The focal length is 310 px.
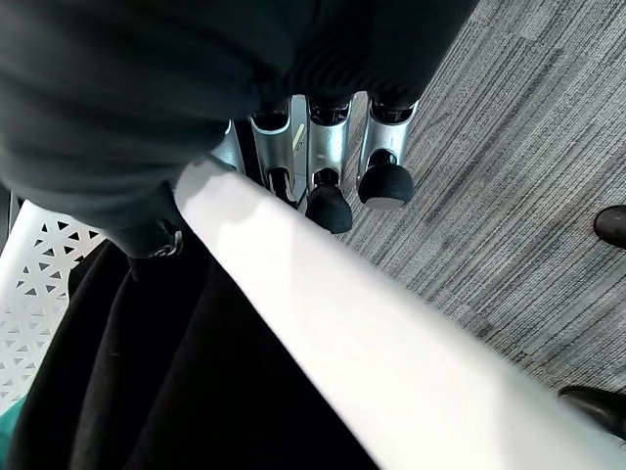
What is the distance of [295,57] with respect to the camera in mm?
60

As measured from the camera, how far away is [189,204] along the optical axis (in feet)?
0.23

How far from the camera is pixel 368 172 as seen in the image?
0.12 meters

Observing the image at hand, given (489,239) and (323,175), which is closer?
(323,175)

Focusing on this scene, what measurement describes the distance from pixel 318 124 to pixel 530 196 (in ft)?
2.02

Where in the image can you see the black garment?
(176,383)

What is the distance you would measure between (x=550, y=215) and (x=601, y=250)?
93 mm

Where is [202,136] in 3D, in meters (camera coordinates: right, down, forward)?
(-0.019, -0.023, 0.062)

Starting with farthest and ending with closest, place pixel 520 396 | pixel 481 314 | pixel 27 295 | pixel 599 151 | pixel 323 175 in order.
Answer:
1. pixel 481 314
2. pixel 599 151
3. pixel 27 295
4. pixel 323 175
5. pixel 520 396

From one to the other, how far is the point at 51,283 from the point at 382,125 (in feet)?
0.67

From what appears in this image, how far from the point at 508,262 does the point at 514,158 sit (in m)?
0.20

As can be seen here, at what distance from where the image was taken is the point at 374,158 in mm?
119

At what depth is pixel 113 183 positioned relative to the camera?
61 mm

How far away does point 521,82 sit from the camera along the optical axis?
56.0 centimetres

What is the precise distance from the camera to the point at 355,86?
0.242ft

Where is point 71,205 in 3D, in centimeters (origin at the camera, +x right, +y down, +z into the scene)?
(-4.7, -0.9, 6.4)

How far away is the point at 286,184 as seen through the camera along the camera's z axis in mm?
126

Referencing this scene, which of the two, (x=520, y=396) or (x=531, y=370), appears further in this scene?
(x=531, y=370)
